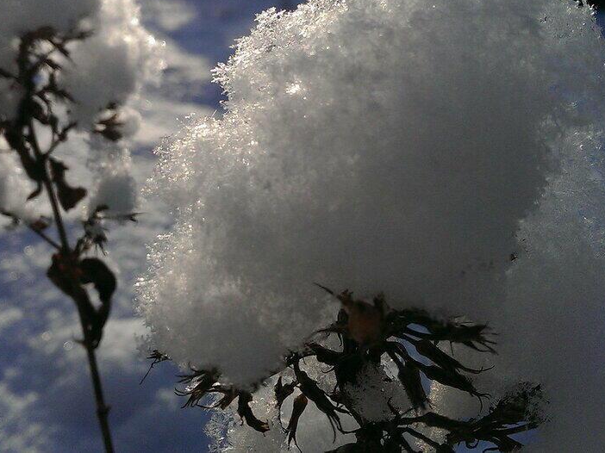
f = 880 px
### Say the depth of the snow clump near (20, 0). Report lengths in cm. Just the number.
31.2

### depth of the dark plant stalk near (77, 293)
Report lengths in cm. Just the number.
32.6

### Give the 3D distance separating the dark plant stalk near (77, 293) and the snow clump near (20, 0). Report lengths in cm. Just the number.
10.8

### quick check: the point at (15, 71) or the point at (389, 204) closer to cam?
point at (389, 204)

### need distance the point at (105, 101) to the point at (389, 204)
Report lengths in cm. Just the number.
17.9

### Guess how far the point at (555, 12) is from the lens. Report lengths in cm. Just the number.
21.1

### Estimate how far the point at (555, 12) lies from the point at (15, 71) in the physical scene. Report lengths in cm. Just the number.
19.7

